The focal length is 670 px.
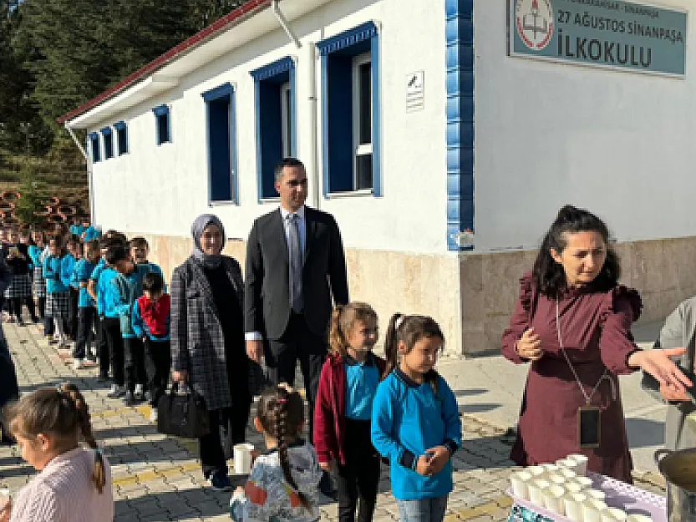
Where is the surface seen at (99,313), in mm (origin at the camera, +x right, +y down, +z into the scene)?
(-2407, 509, 6367)

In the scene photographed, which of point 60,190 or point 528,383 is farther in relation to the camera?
point 60,190

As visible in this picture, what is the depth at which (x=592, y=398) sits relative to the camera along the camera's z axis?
273cm

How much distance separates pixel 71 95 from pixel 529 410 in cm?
3708

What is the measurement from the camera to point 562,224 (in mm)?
2692

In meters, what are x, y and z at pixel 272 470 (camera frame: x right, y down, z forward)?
(-0.29, 0.80, 2.54)

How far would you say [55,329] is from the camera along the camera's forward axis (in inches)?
412

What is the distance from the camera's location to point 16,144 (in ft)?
138

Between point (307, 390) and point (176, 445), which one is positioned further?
point (176, 445)

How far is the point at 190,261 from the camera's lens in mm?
4116

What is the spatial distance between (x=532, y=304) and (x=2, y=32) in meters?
50.9

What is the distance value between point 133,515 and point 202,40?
910 cm

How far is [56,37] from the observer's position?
38.1 m

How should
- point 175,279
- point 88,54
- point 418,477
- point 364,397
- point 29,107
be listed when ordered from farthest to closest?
point 29,107
point 88,54
point 175,279
point 364,397
point 418,477

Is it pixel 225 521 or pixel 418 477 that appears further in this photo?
pixel 225 521

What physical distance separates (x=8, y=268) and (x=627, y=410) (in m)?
5.07

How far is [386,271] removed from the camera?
819cm

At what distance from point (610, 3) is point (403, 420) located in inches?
273

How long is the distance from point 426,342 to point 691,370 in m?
0.95

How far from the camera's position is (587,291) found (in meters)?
2.70

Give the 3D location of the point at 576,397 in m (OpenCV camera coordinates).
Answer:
(0.93, 0.56, 2.74)

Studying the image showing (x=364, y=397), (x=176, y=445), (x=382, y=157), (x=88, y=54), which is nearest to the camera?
(x=364, y=397)

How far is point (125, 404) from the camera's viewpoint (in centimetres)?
617
